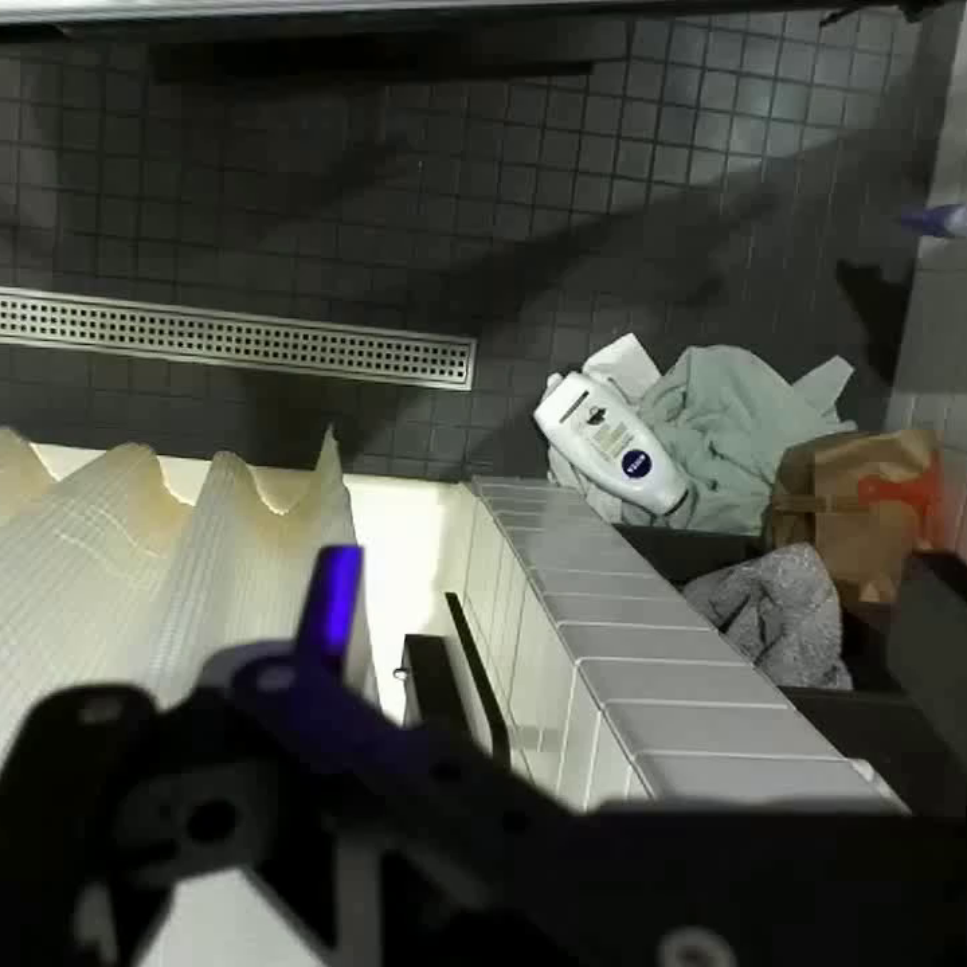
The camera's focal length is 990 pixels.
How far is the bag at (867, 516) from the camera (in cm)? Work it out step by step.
Actual span ≈ 23.5 cm
Edges: (765, 520), (938, 514)
Span in pixels = √((938 - 765)² + (520 - 514)²) = 173 px
Depth = focal length × actual span / span in pixels = 990 × 23.5 / 173 = 134.5 cm
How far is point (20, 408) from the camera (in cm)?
155.7
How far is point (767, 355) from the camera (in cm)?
157.7
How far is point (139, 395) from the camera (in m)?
1.565
